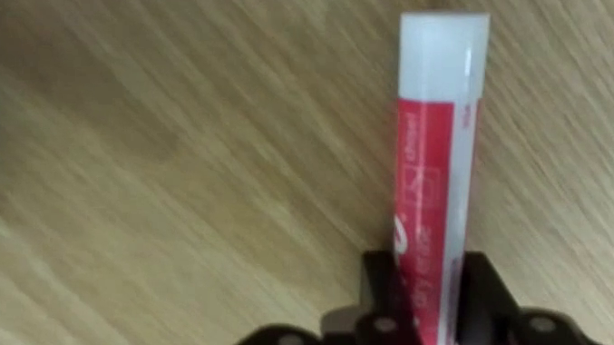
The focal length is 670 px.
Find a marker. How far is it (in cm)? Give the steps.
Location: (443, 36)
Edges: (395, 191), (469, 195)
Apparent size = √((469 − 395)² + (195 − 191)²) = 74 px
True size ≈ 1.6 cm
Distance = focal length × true size / apparent size = 670 × 1.6 / 74 = 14.5 cm
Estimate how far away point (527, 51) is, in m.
0.156
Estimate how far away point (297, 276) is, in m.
0.170
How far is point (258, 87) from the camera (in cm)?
15.1
